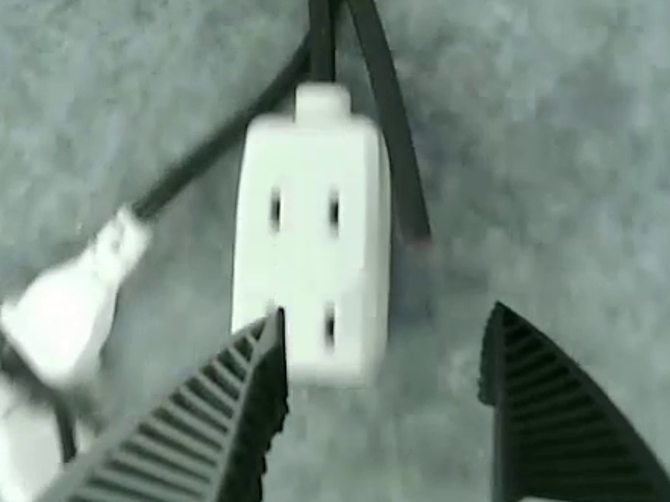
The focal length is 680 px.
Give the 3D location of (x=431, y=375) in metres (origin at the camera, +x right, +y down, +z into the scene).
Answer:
(0.020, 0.026, 0.145)

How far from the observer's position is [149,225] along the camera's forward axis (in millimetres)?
158

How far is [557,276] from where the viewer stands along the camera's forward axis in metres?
0.139

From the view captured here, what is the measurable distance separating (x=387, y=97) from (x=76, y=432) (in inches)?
4.10

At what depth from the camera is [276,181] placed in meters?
0.141

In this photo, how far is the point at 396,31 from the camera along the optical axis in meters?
0.144

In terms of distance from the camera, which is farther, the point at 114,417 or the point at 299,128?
the point at 114,417

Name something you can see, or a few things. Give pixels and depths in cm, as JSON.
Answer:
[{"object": "white outlet block", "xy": [309, 243], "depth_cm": 13.8}, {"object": "loose white plug", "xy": [68, 304], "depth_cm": 16.0}]

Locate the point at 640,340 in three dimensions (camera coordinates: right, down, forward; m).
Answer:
(0.061, 0.018, 0.136)

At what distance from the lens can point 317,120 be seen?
145mm

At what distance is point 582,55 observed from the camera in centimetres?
13.6

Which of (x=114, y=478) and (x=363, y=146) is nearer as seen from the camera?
(x=114, y=478)

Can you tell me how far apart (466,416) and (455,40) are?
0.259 ft

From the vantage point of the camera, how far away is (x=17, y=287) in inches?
6.51

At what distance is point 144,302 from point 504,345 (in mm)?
84

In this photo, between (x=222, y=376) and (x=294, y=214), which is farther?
(x=294, y=214)

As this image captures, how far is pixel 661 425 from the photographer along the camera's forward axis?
136mm

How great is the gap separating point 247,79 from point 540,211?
70 millimetres
